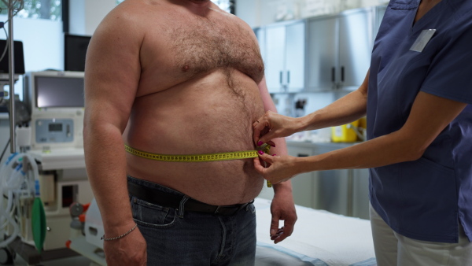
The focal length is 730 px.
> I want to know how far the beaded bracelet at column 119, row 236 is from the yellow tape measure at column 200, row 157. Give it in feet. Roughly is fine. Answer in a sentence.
I get 1 foot.
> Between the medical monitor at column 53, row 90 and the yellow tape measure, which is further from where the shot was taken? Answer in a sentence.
The medical monitor lies farther out.
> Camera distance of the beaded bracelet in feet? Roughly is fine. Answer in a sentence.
It's roughly 6 feet from the lens.
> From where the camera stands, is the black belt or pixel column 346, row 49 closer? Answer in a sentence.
That would be the black belt.
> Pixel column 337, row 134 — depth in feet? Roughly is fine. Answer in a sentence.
It's roughly 18 feet from the lens.
